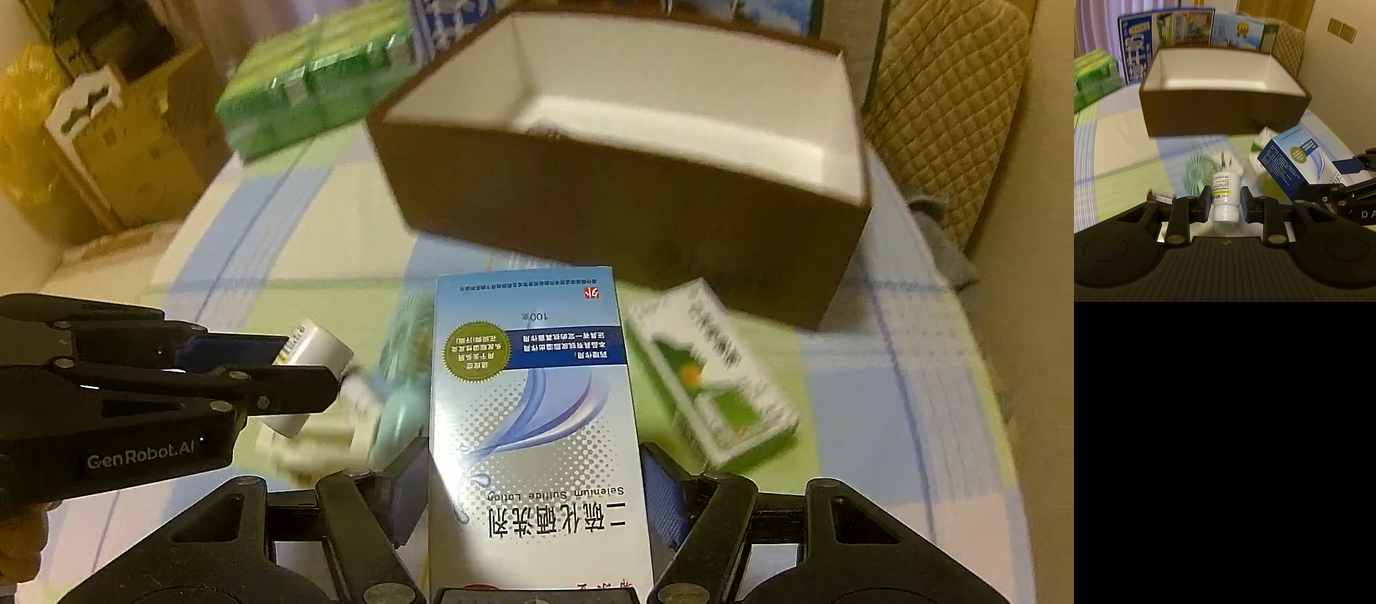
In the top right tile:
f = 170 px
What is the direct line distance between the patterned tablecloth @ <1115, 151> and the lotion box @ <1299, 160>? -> 13.2 inches.
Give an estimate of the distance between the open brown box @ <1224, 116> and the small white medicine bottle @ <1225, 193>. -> 8.4 inches.
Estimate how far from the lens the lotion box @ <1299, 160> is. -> 6.8 inches.
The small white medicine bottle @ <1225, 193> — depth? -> 5.6 inches.
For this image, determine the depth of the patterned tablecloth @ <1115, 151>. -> 12.1 inches.
